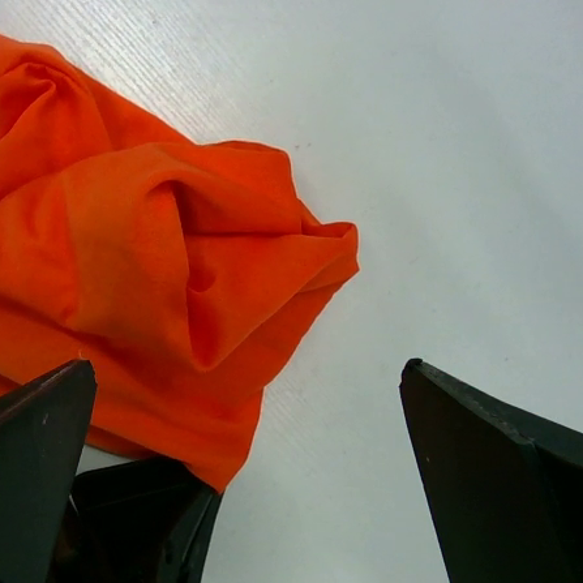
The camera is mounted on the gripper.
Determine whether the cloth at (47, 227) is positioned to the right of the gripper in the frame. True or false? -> false
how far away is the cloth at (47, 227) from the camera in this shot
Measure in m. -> about 0.203 m
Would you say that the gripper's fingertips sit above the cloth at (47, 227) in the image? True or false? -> false
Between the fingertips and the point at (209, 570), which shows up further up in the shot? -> the fingertips
